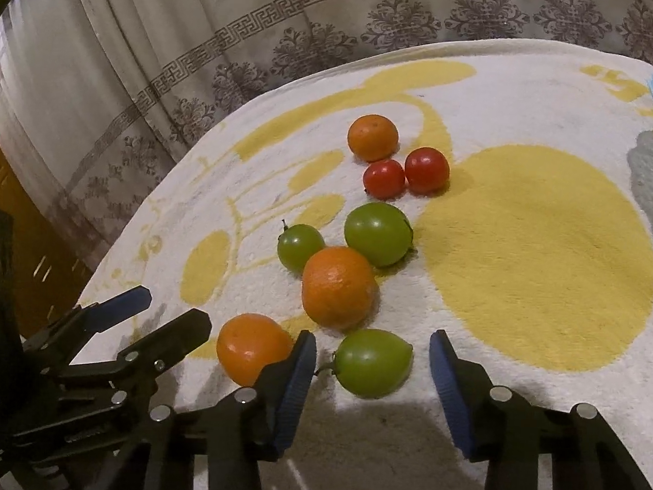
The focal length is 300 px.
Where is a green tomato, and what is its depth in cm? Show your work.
Location: (372, 362)
Opposite edges: (335, 354), (408, 373)
Size in pixels = sqrt((408 - 335)^2 + (373 - 354)^2) = 75 px
Physical size ≈ 3.0 cm
Depth = focal length * physical size / size in pixels = 300 * 3.0 / 75 = 12.0 cm
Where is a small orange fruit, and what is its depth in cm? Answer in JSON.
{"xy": [251, 340], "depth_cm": 12.7}
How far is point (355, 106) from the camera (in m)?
0.30
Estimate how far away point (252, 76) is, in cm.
51.0
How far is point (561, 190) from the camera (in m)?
0.15
